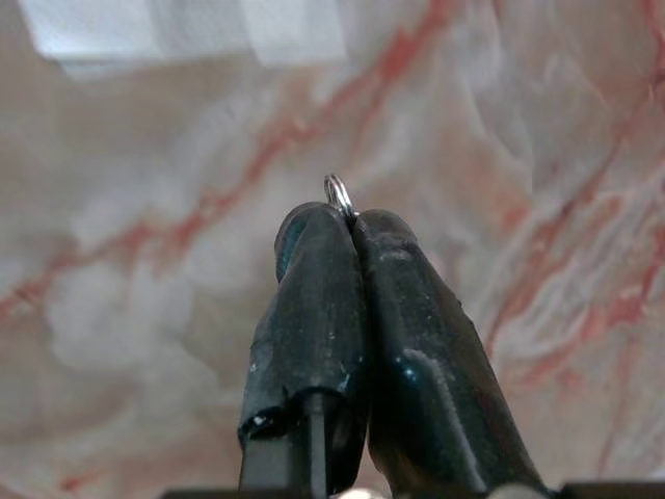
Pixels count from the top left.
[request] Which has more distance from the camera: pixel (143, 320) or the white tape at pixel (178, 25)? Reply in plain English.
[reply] Probably pixel (143, 320).
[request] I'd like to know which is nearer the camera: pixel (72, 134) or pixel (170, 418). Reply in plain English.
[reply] Pretty sure it's pixel (72, 134).
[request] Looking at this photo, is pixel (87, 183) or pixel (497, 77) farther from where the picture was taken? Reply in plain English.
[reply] I think pixel (497, 77).
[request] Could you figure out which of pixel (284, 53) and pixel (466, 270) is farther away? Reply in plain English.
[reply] Farther: pixel (466, 270)
